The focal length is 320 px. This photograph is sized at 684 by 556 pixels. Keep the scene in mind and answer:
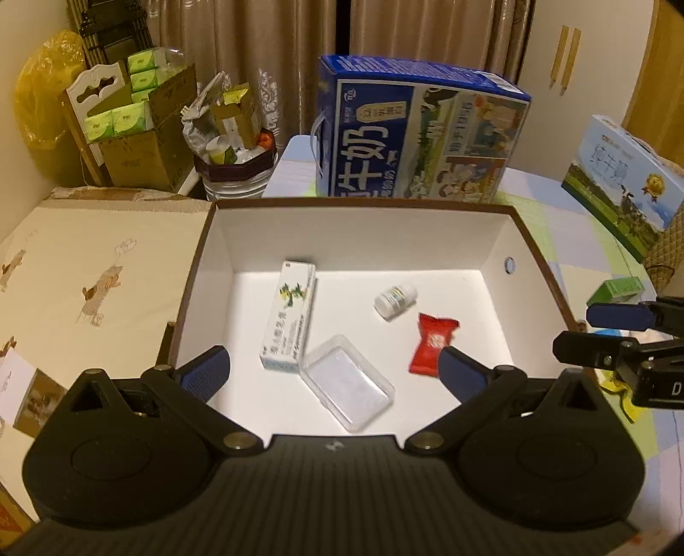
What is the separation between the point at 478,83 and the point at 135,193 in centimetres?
108.6

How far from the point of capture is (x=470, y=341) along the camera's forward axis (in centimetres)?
34.4

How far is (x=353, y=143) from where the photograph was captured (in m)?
0.354

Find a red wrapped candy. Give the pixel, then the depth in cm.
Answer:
(432, 342), 31.9 cm

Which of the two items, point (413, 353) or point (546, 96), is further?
point (546, 96)

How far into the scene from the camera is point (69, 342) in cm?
57.8

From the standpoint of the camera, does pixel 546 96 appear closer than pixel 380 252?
No

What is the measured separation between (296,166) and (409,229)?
0.969 feet

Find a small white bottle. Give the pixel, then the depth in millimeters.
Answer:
(396, 300), 350 millimeters

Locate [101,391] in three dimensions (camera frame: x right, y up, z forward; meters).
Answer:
(-0.065, -0.034, 0.067)

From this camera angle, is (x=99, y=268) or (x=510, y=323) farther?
(x=99, y=268)

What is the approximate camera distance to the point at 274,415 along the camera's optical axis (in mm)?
285

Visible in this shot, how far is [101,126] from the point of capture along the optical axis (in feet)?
2.419

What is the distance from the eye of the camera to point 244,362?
0.318m

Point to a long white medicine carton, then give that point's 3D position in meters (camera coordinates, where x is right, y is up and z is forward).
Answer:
(289, 317), at (-0.047, -0.048, 0.326)

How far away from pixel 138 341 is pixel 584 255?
3.055 feet

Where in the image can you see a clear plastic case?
(349, 383)

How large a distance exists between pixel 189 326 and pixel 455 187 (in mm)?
397

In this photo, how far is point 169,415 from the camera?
66 mm

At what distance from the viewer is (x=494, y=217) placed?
0.337m

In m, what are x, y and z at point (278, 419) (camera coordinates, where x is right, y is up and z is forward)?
(-0.054, -0.144, 0.282)
